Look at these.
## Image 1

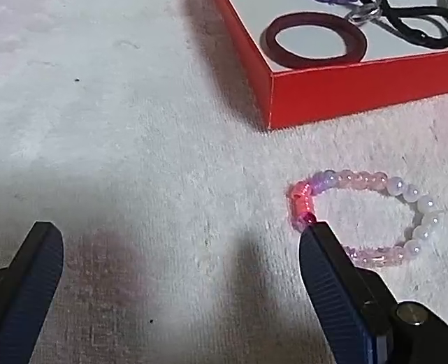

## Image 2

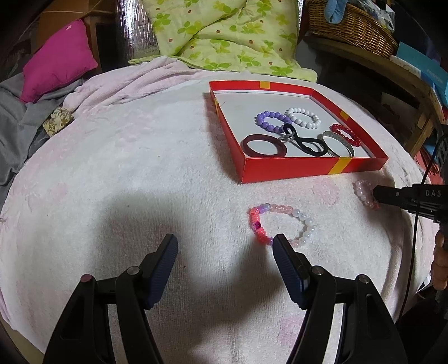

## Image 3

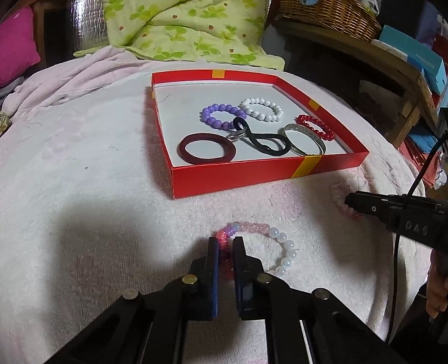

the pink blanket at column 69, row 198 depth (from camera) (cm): 13
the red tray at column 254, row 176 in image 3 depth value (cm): 16
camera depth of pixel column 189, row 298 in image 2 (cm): 11
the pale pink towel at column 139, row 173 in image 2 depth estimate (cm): 18
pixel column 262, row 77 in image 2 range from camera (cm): 49
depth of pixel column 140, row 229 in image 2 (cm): 14
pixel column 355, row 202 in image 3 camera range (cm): 16
